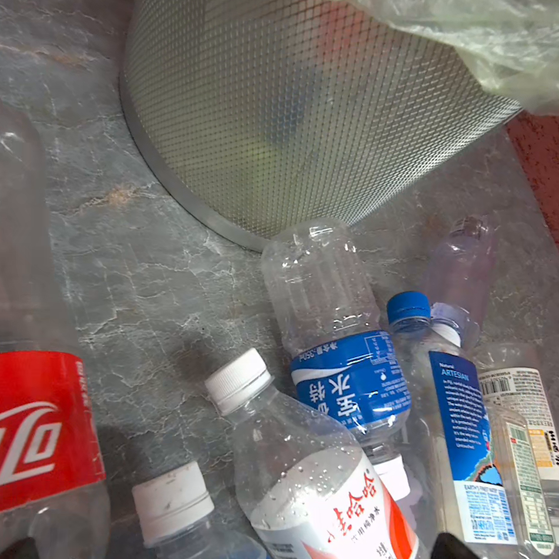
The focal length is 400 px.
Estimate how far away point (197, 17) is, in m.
0.194
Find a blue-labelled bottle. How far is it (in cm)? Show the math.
Pixel: (345, 370)
Edge pixels: (297, 225), (369, 447)
Size in the image = √((369 − 297)² + (447 − 225)²) = 233 px
True size ≈ 13.2 cm
Depth = focal length × true size ÷ size in the image = 400 × 13.2 ÷ 233 = 22.7 cm
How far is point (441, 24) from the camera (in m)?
0.142
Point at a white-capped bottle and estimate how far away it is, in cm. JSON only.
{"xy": [338, 536], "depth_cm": 17.7}
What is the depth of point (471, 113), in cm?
19.0
